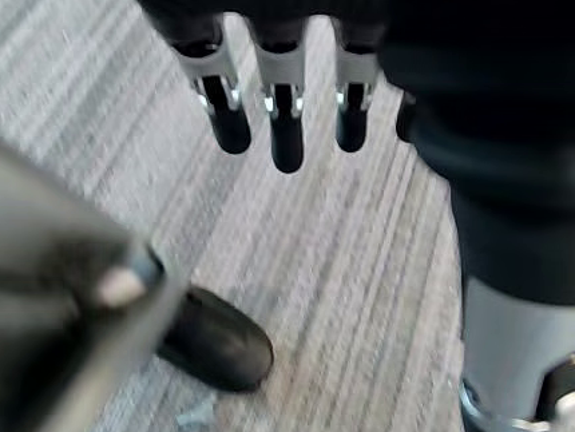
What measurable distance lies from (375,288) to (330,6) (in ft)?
1.174

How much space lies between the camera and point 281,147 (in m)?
0.177

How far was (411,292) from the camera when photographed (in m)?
0.406

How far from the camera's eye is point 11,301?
0.393 feet

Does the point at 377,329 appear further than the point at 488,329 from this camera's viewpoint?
Yes

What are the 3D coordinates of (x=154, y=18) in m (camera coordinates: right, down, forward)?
(-0.029, -0.044, 0.095)

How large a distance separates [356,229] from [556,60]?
0.385 metres

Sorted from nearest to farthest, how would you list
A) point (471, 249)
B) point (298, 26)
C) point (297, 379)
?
point (471, 249), point (298, 26), point (297, 379)

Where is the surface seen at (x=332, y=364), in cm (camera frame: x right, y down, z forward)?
(4.3, 14.1, 37.5)

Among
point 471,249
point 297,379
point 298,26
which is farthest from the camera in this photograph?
point 297,379

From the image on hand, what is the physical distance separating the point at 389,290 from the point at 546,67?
38.2 centimetres

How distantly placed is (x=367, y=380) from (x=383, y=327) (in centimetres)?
5.3

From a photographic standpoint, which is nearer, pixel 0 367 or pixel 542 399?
pixel 542 399

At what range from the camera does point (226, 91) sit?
0.153 m

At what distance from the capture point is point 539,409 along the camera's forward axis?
67 millimetres

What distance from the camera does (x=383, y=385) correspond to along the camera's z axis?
0.373 meters

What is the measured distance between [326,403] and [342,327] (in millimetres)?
71

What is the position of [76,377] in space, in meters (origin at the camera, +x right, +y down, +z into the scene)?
(-0.065, 0.050, 0.131)

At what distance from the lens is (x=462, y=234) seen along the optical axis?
6.1 cm

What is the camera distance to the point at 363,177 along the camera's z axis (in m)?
0.446

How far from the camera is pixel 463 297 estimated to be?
67 mm

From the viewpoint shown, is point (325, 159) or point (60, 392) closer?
point (60, 392)
